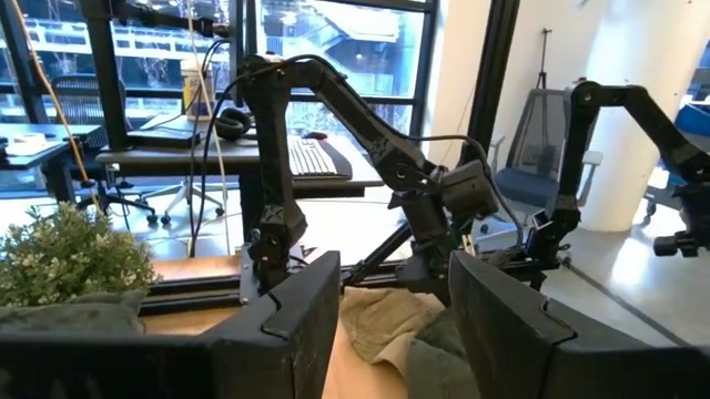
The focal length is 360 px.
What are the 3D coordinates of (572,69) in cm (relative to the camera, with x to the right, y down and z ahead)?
(185.1, -115.7, 306.8)

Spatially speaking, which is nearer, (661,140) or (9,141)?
(661,140)

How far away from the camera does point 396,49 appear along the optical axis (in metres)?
3.289

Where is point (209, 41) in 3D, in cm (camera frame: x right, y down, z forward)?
(-47.0, -51.0, 112.3)

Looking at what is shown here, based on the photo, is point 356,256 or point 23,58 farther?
point 23,58

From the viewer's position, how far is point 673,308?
6.720 ft

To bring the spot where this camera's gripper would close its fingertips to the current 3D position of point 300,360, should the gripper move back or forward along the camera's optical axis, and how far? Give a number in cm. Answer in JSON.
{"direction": "back", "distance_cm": 4.4}

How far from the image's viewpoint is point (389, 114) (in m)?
3.493

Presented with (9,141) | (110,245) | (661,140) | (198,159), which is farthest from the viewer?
(9,141)

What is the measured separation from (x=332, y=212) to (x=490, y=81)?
1.937ft

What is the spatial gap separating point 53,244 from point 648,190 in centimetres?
397.6

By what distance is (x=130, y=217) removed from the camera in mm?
2486

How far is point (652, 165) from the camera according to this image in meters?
2.767

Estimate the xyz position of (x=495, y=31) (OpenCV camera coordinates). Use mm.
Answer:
(218, -274, 569)

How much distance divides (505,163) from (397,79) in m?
1.307

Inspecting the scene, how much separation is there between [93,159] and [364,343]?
2.000m

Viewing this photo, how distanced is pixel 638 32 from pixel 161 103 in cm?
367.9

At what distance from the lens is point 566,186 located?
29.02 inches

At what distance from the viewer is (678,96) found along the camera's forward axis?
8.288ft

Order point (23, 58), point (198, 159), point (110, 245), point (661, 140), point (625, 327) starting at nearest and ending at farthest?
point (110, 245)
point (661, 140)
point (198, 159)
point (625, 327)
point (23, 58)

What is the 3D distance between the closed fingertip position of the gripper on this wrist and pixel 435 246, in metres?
0.432

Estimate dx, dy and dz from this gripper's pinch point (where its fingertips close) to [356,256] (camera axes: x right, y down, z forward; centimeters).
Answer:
(-1.4, 10.1, 70.1)

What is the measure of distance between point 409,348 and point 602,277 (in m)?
2.364

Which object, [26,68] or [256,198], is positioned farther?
[26,68]

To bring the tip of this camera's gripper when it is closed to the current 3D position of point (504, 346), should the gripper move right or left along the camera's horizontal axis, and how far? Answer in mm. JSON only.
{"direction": "right", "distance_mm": 18}

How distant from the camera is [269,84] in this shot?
0.526 meters

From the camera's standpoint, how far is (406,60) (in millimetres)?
3327
